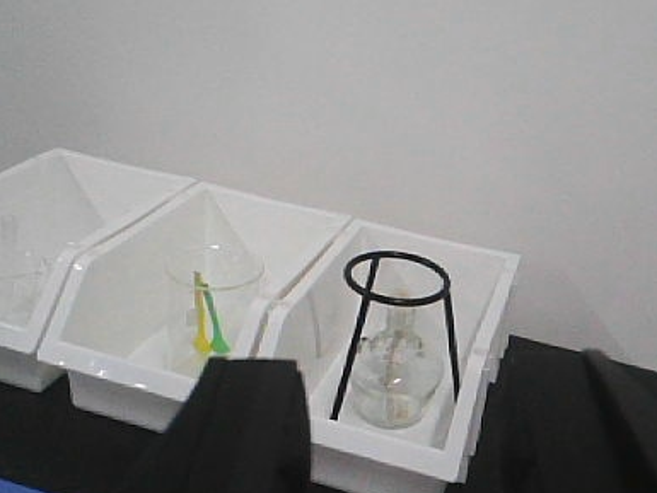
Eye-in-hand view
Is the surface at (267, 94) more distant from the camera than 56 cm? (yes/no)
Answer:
Yes.
